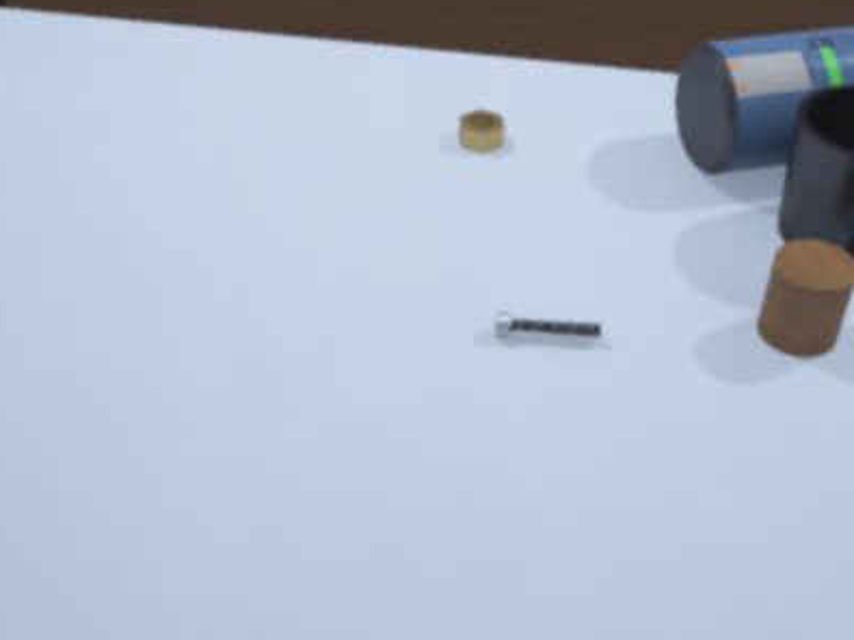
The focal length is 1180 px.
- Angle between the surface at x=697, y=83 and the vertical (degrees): 0
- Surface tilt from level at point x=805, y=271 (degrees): 1
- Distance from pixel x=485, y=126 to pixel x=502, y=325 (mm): 189
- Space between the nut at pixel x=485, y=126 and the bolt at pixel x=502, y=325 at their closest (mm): 155
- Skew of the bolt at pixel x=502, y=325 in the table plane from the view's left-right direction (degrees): 4
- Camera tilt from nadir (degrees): 49
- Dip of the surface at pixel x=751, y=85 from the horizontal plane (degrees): 41
